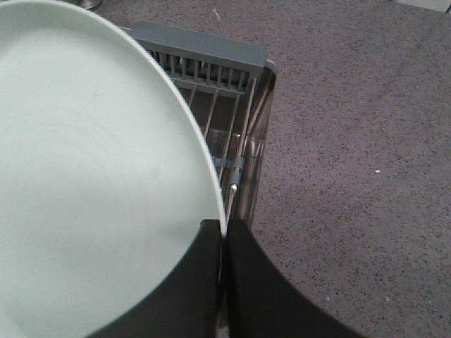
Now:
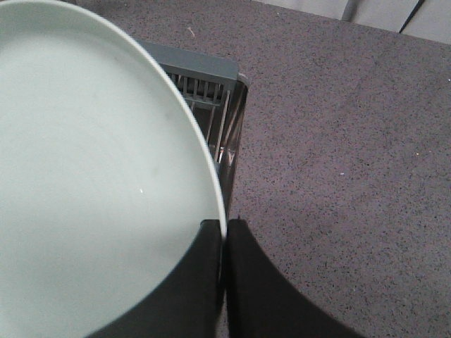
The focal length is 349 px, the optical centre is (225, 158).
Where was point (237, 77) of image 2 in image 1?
[265, 64]
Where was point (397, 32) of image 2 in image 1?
[443, 12]
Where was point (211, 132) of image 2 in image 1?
[235, 120]
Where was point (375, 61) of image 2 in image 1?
[417, 45]
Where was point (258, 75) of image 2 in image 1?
[287, 62]
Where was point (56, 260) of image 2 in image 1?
[64, 296]
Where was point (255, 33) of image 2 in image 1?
[285, 14]
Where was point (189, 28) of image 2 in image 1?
[214, 10]
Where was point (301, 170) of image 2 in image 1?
[333, 167]
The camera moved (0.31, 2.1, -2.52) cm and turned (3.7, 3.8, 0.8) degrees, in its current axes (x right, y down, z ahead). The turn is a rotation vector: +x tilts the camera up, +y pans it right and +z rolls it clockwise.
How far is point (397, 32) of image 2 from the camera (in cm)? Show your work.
Same point in image 1: (443, 12)
Lens distortion: small
With the camera's turn undone = (443, 12) rotated by (-3.7, -3.8, -0.8) degrees = (406, 40)
Shift in x = 406 - 397 = 9 px, too small to triangulate
Depth by eye ≈ 61.8 cm
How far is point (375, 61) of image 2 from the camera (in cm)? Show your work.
Same point in image 1: (417, 45)
Lens distortion: small
With the camera's turn undone = (417, 45) rotated by (-3.7, -3.8, -0.8) degrees = (383, 70)
Shift in y = 70 - 61 = 9 px, too small to triangulate
Depth by eye ≈ 57.5 cm
